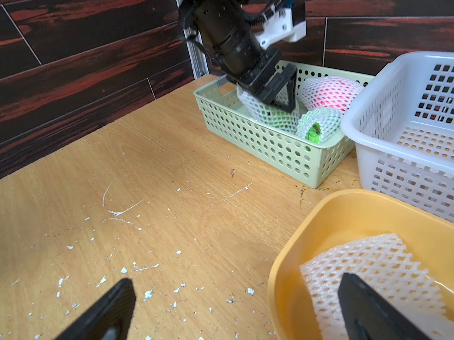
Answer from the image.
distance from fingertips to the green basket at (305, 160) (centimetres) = 23.0
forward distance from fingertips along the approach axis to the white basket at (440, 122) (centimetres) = 28.7
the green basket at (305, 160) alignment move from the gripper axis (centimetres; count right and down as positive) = (9.7, 4.0)
